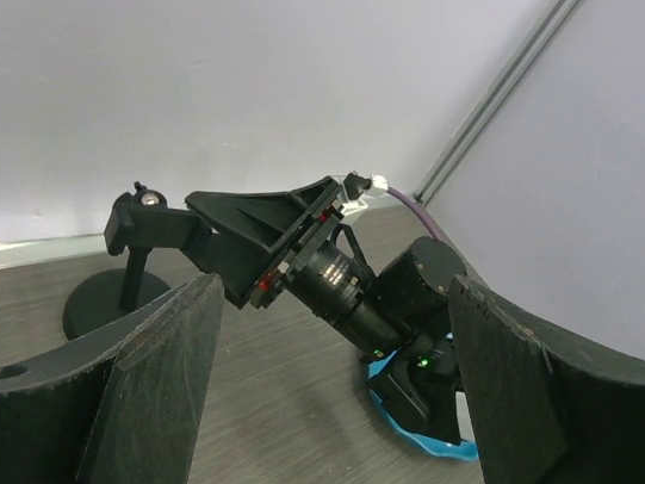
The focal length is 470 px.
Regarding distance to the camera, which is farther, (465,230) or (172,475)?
(465,230)

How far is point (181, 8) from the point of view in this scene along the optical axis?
0.423m

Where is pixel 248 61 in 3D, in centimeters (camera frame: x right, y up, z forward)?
(-7.9, 19.5, 50.2)

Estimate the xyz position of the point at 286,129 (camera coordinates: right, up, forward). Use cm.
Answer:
(-4.6, 14.7, 61.2)

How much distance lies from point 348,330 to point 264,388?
0.172 meters

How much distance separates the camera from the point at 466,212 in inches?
34.17

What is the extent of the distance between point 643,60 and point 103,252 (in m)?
0.744

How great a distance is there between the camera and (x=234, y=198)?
374 mm

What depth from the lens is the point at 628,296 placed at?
26.39 inches

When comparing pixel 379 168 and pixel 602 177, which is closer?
pixel 602 177

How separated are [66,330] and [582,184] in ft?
2.339

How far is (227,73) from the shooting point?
501 millimetres

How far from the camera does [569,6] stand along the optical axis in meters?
0.662

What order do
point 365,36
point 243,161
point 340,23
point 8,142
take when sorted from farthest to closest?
point 243,161 → point 365,36 → point 340,23 → point 8,142

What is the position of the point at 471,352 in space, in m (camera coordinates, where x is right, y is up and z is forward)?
(0.041, -0.030, 0.126)

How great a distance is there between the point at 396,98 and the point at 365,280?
15.25 inches

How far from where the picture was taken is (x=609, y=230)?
67.9 cm

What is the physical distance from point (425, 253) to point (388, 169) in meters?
0.483

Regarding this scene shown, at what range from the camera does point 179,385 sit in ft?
0.368

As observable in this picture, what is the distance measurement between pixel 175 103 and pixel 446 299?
348 mm

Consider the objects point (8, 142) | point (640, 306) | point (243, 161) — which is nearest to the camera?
point (8, 142)

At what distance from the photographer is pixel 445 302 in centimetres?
34.1

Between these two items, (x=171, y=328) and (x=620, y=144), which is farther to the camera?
(x=620, y=144)
